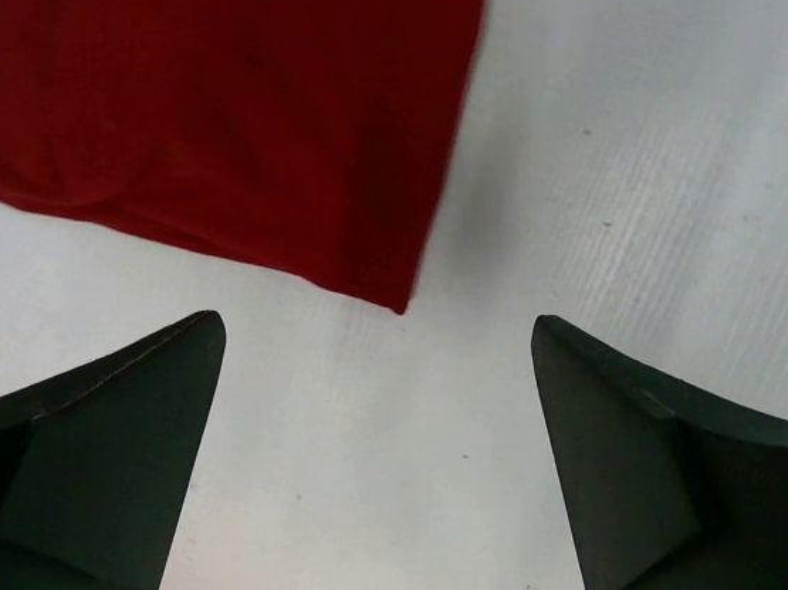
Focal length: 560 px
What left-right shift would put the TCP in line with the red cloth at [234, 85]?
6.3 centimeters to the left
How much does the wrist need to advance for the fingertips to be even with the red cloth?
roughly 12.1 centimeters
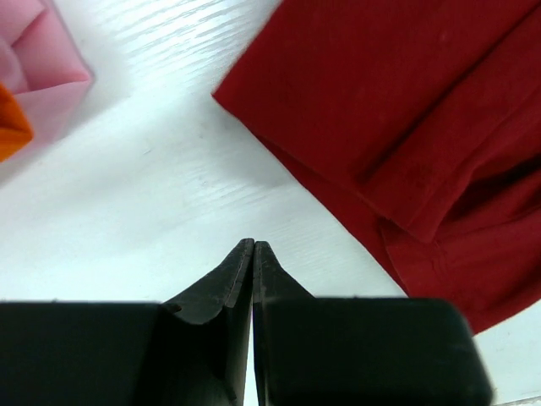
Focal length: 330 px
What left-right shift would put the TCP in line with the red cloth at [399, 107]?
6.5 centimeters to the right
How much does the wrist need to advance for the fingertips to be even with the red cloth?
roughly 4.8 centimeters
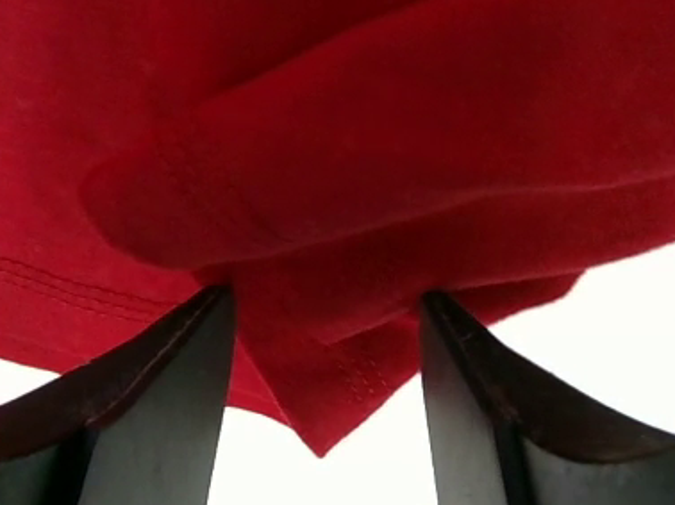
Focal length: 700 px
What left-right shift would put the TCP in line with the red cloth at [349, 52]?
0.5 centimeters to the right
How much does the wrist need to advance for the fingertips to be even with the red cloth at [349, 52]?
roughly 1.6 centimeters
